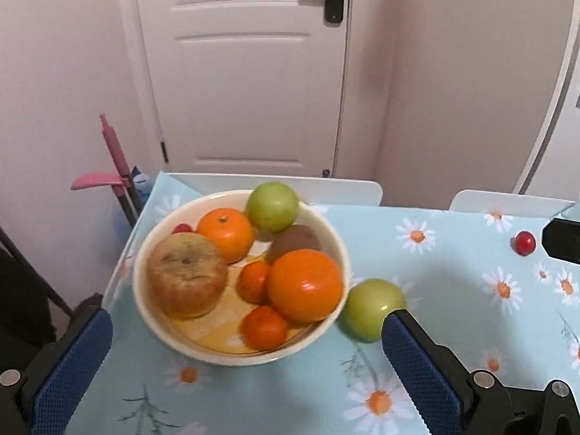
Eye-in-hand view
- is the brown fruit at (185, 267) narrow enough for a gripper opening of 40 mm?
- Nope.
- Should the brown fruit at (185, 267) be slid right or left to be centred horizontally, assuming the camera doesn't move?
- Right.
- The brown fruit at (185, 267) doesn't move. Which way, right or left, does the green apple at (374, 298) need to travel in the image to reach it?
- Left.
